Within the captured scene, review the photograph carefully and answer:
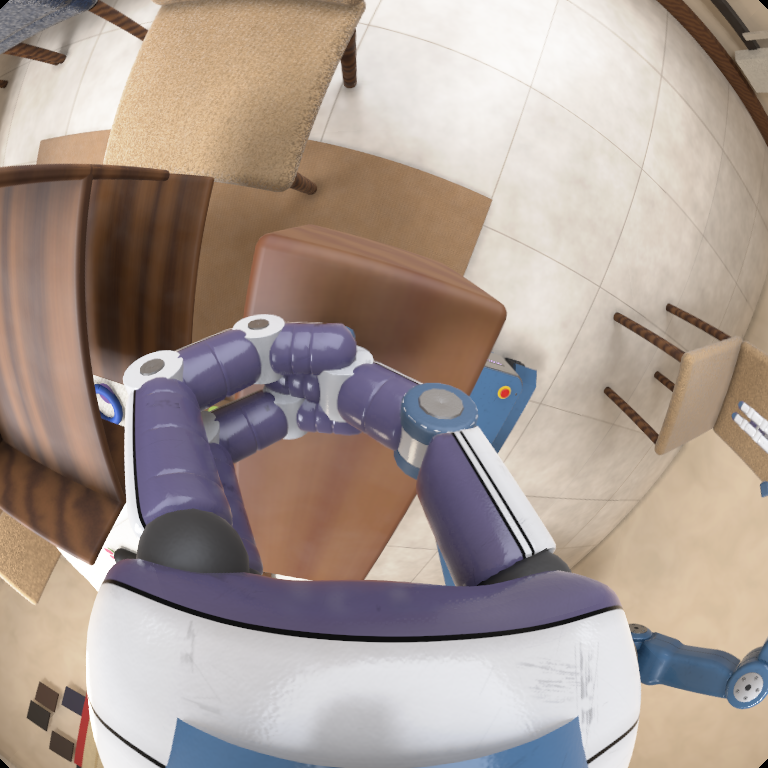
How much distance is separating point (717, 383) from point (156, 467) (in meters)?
1.59

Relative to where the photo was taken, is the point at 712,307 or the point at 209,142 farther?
the point at 712,307

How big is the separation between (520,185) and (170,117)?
1.06 meters

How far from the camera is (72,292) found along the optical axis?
0.435 feet

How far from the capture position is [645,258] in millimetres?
1042

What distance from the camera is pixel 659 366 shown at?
1339mm

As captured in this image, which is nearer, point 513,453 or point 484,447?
point 484,447

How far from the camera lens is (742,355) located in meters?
0.73

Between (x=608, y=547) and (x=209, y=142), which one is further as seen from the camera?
(x=608, y=547)

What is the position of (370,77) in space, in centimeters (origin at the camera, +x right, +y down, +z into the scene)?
(-4.3, -98.4, 70.6)

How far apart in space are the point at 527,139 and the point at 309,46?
83.2 cm

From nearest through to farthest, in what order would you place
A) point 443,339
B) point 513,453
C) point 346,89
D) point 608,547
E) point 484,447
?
point 484,447 → point 443,339 → point 346,89 → point 513,453 → point 608,547

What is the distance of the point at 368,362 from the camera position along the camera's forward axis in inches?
3.84

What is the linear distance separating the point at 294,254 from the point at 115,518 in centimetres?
30.4

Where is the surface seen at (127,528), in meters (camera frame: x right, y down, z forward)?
(-0.642, 0.362, 0.573)

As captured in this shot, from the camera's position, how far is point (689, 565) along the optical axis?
132.4 centimetres

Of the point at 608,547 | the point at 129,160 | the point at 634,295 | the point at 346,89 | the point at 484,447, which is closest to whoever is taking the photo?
the point at 484,447

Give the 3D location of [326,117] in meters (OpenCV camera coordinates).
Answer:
(-0.183, -0.848, 0.773)

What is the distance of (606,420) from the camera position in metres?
1.49

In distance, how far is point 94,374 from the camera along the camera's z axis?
35.8cm

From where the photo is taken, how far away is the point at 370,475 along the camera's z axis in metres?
0.17

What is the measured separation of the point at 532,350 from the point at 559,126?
0.92m

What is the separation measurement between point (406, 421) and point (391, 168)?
3.449 ft
